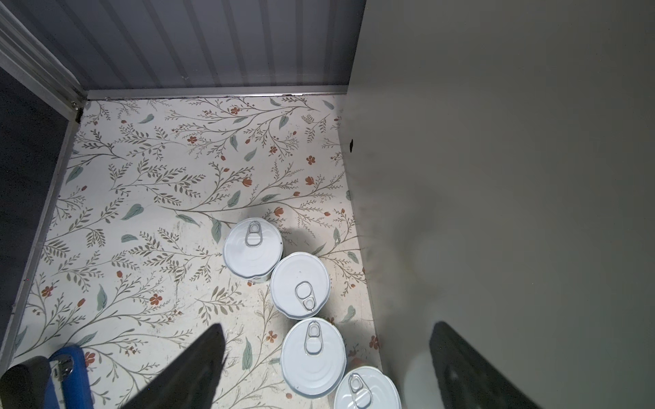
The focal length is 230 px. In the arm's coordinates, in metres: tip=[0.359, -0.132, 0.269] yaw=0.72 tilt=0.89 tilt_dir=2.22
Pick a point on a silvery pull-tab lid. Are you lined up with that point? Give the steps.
Silvery pull-tab lid: pixel (301, 277)
Going straight down, the gripper lands at: (310, 323)
Gap right in the image ≈ -0.012 m
Gap up in the image ≈ 0.049 m
Image right, in the arm's axes = (cos(yaw), sin(yaw)) = (cos(0.72), sin(0.72)) = (0.752, 0.659)
Image up, in the arm's axes = (-sin(yaw), cos(yaw)) = (-0.659, 0.752)
Move = gap right × image right + gap up × image up = -0.012 × (0.752, 0.659) + 0.049 × (-0.659, 0.752) = (-0.041, 0.029) m
Goal = tip + move = (0.359, -0.132) + (-0.041, 0.029) = (0.318, -0.103) m
Distance to move = √((-0.041)² + 0.029²) = 0.050 m
Lined up (within 0.02 m)? 0.050 ≥ 0.02, so no
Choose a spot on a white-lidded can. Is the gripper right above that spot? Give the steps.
White-lidded can: pixel (253, 242)
Going straight down, the gripper lands at: (310, 323)
Gap right in the image ≈ -0.076 m
Gap up in the image ≈ 0.091 m
Image right, in the arm's axes = (cos(yaw), sin(yaw)) = (cos(0.72), sin(0.72)) = (0.752, 0.659)
Image up, in the arm's axes = (-sin(yaw), cos(yaw)) = (-0.659, 0.752)
Move = gap right × image right + gap up × image up = -0.076 × (0.752, 0.659) + 0.091 × (-0.659, 0.752) = (-0.117, 0.018) m
Goal = tip + move = (0.359, -0.132) + (-0.117, 0.018) = (0.242, -0.114) m
Distance to move = √((-0.117)² + 0.018²) = 0.118 m
Lined up (within 0.02 m)? 0.118 ≥ 0.02, so no
